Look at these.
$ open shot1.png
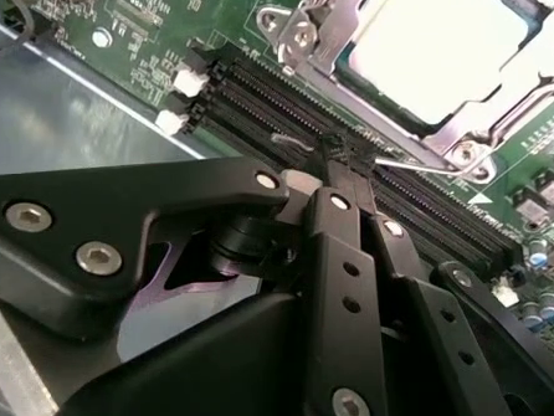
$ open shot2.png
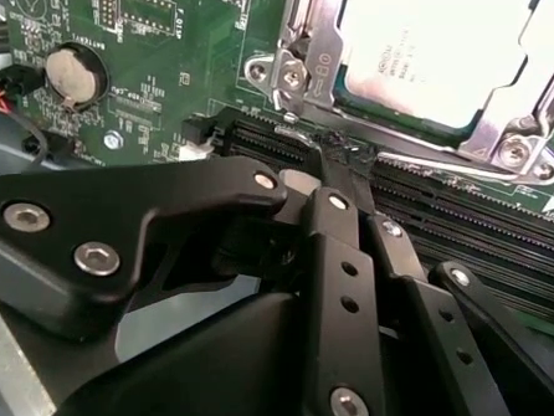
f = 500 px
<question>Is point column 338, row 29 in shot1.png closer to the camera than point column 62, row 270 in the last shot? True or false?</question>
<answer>False.</answer>
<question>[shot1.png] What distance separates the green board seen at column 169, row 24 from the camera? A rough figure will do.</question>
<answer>18 cm.</answer>
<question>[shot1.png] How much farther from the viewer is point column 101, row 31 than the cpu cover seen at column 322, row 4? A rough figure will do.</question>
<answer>4 cm.</answer>
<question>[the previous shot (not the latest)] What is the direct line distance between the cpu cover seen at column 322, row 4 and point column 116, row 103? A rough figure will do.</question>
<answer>10 cm.</answer>
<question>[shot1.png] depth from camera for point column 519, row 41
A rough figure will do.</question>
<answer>14 cm.</answer>
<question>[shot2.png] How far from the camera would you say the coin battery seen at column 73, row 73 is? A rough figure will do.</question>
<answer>18 cm.</answer>
